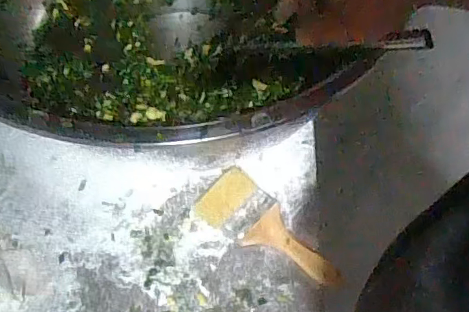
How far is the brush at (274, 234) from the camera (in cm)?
56.7
